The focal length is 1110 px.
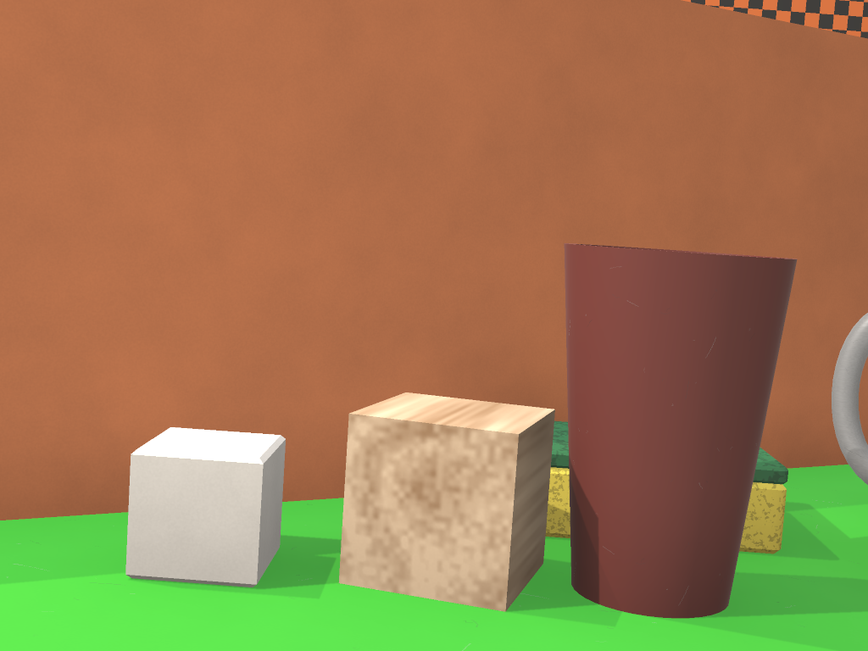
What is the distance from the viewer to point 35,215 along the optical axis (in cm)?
37.9

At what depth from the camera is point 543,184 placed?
478 mm

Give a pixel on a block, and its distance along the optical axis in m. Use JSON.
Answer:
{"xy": [446, 498], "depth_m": 0.330}

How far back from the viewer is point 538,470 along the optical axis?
354mm

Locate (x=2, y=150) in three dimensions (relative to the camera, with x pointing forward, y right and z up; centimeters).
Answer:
(37.2, -14.4, 5.8)

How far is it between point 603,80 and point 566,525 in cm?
19.9

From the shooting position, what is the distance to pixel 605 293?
32.4 cm

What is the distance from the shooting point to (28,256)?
379mm

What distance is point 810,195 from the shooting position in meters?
0.556

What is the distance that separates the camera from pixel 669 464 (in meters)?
0.322

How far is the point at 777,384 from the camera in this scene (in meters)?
0.559

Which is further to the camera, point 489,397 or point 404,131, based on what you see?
point 489,397

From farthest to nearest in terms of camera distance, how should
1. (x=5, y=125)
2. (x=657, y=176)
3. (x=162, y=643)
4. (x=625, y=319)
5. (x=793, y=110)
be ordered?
(x=793, y=110)
(x=657, y=176)
(x=5, y=125)
(x=625, y=319)
(x=162, y=643)

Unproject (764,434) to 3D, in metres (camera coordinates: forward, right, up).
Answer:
(0.558, 0.166, -0.055)

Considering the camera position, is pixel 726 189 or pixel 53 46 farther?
pixel 726 189

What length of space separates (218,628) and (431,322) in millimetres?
189

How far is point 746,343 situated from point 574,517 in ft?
0.252

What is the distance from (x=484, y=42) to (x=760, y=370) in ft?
0.651
